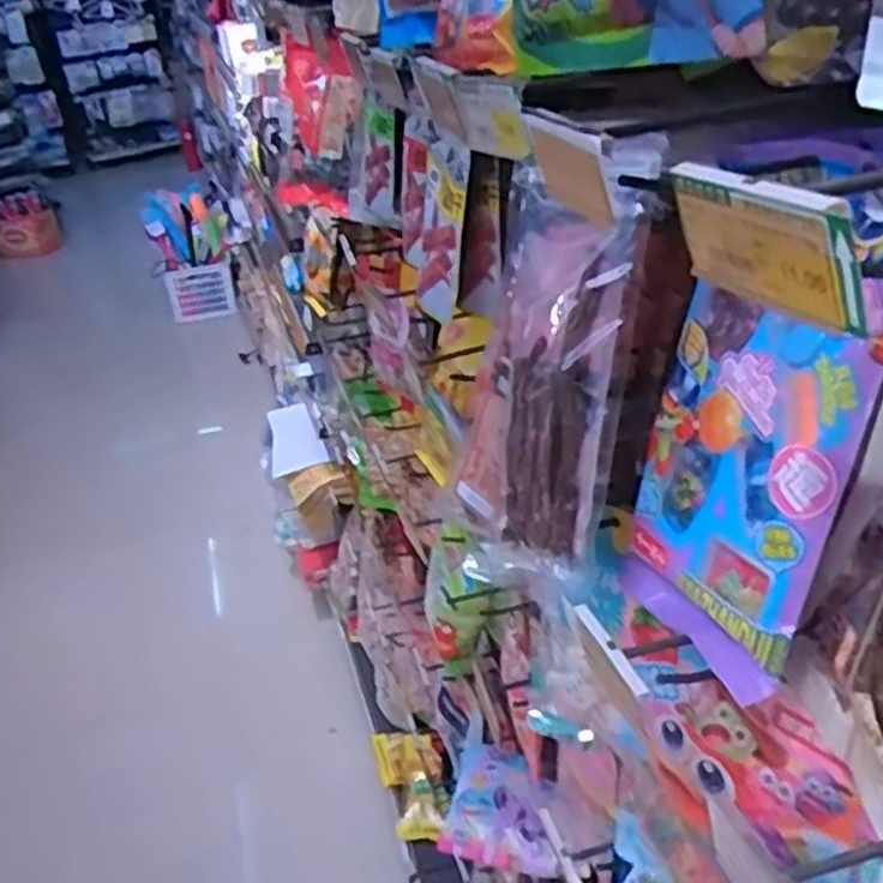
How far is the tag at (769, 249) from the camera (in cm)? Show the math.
Endpoints: (670, 170), (866, 334)
Physical span ≈ 8.3 cm
Apparent span = √((866 - 670)² + (334 - 170)²) = 256 px
Focal length ≈ 900 px
Distance from the camera = focal length × physical span / apparent span = 900 × 8.3 / 256 = 29.2 cm
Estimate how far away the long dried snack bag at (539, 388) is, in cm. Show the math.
Endpoints: (628, 190), (557, 558)
Physical span ≈ 23.8 cm
Apparent span = √((628 - 557)² + (558 - 190)²) = 375 px
Distance from the camera = focal length × physical span / apparent span = 900 × 23.8 / 375 = 57.1 cm
